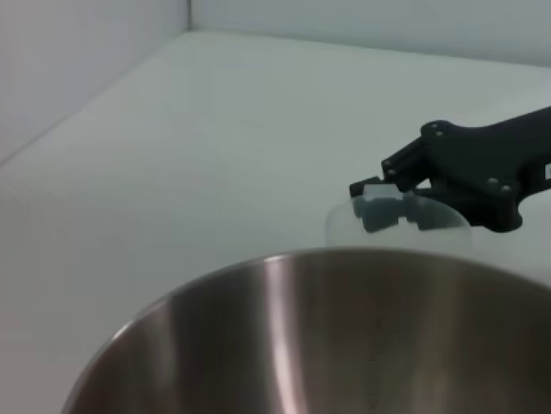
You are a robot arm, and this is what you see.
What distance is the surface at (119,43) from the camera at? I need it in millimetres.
about 769 mm
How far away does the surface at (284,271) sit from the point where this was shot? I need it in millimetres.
about 426 mm
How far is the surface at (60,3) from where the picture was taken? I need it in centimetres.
about 67.2 cm
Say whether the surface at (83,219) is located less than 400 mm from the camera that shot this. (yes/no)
no
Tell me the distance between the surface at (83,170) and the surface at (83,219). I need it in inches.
about 2.7 in
